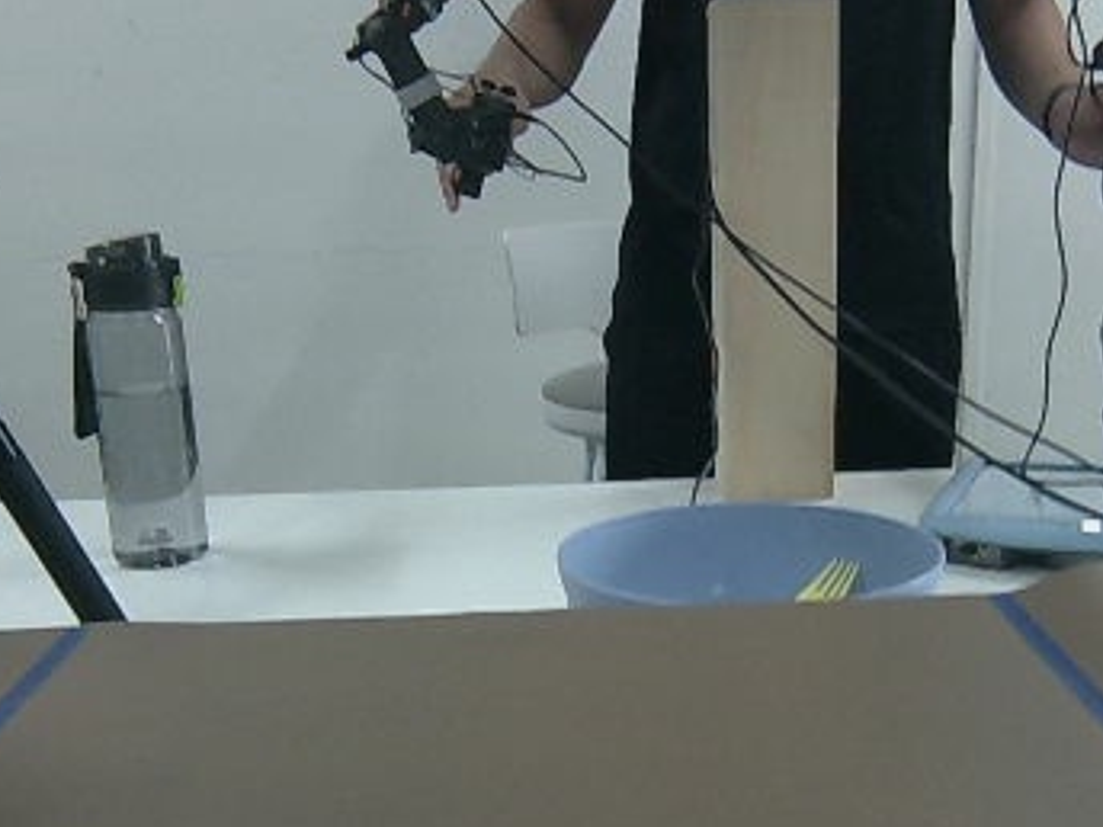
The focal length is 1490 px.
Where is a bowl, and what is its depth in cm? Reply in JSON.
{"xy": [713, 552], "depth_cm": 83.4}
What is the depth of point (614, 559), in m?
0.798
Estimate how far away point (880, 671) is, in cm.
57.7
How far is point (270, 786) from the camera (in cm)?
48.7
